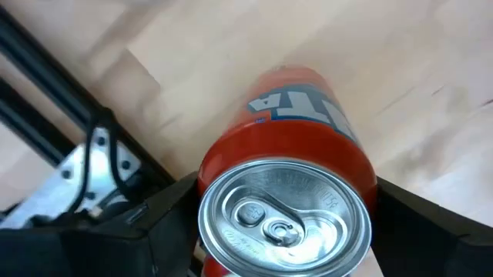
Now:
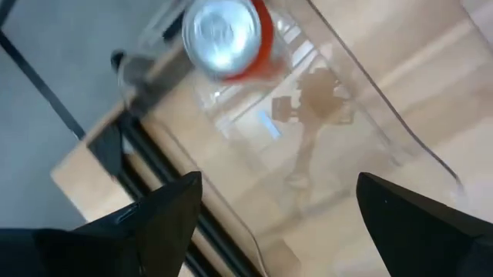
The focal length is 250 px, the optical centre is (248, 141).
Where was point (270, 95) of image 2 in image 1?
out of view
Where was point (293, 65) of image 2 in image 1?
out of view
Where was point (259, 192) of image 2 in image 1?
out of view
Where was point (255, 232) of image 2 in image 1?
[87, 44]
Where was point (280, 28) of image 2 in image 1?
out of view
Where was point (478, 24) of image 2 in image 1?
out of view
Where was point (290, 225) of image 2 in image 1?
[135, 22]
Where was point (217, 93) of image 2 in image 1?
out of view
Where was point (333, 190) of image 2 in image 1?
out of view
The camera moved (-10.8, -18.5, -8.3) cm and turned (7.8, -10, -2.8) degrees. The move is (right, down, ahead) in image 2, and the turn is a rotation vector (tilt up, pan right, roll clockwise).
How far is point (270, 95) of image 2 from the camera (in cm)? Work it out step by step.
Match in image 1: out of view, so can't triangulate
Depth ≈ 29.0 cm
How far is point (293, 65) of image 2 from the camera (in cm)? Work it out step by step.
Match in image 1: out of view, so can't triangulate
Depth ≈ 27.8 cm
